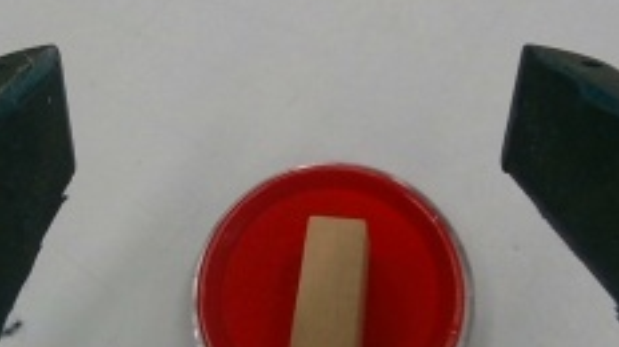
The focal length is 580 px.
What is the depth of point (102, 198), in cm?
21.4
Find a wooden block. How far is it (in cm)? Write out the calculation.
Position in the image: (334, 252)
Edge pixels: (298, 292), (364, 298)
Apparent size = √((364 - 298)² + (298 - 292)²) = 66 px
Actual size ≈ 1.6 cm
Distance from the camera = focal length × actual size / apparent size = 580 × 1.6 / 66 = 14.1 cm
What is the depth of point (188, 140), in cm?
21.9
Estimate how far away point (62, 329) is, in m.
0.189
